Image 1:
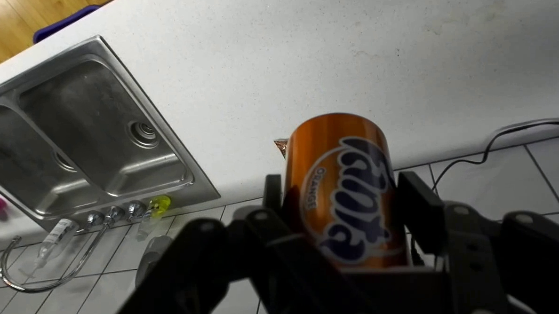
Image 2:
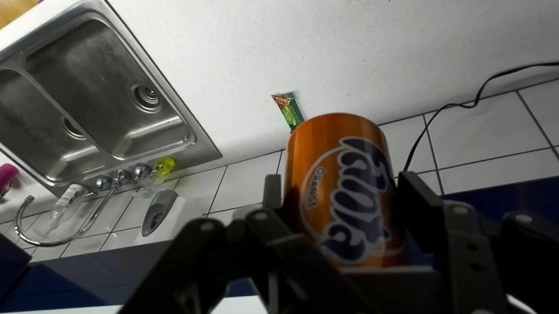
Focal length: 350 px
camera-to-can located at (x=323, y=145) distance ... 16 centimeters
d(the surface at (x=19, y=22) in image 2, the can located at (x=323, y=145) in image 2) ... 105 centimeters
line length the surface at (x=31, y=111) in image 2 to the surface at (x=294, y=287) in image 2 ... 139 centimeters
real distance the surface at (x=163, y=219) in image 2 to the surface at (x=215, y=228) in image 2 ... 81 centimeters
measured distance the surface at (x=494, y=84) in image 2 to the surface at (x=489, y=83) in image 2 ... 1 centimeter
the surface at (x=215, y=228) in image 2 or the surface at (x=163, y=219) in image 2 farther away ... the surface at (x=163, y=219) in image 2
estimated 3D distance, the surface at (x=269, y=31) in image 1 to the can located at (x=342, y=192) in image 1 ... 62 centimeters
